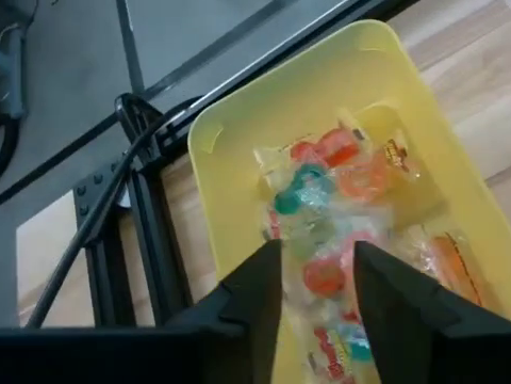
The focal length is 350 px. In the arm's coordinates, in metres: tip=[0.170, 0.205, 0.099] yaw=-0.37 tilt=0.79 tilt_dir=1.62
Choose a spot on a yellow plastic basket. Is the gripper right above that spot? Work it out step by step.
Yellow plastic basket: at (353, 75)
Spot straight below the gripper: (373, 286)
Offset right in the image ≈ 0.006 m, ignoring height (the point only appears left of the landing spot because of the viewpoint)
Offset up in the image ≈ 0.117 m
Image right, in the arm's axes = (cos(yaw), sin(yaw)) = (cos(-0.37), sin(-0.37)) = (0.932, -0.362)
Image up, in the arm's axes = (-sin(yaw), cos(yaw)) = (0.362, 0.932)
Move = offset right · image right + offset up · image up = 0.006 · (0.932, -0.362) + 0.117 · (0.362, 0.932) = (0.048, 0.107) m
New position = tip + move = (0.170, 0.205) + (0.048, 0.107) = (0.218, 0.312) m
Length of the move = √(0.048² + 0.107²) = 0.117 m
Lined up (within 0.02 m)? 0.117 ≥ 0.02, so no
